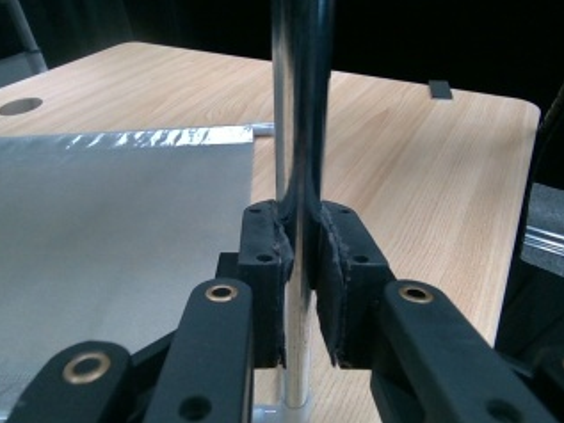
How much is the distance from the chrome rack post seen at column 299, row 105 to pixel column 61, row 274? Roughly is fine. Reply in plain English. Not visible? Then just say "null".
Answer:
I get 0.21 m.
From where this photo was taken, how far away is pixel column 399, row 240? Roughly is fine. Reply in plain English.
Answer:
Somewhere near 0.25 m.
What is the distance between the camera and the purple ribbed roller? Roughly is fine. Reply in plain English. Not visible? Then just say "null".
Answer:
null
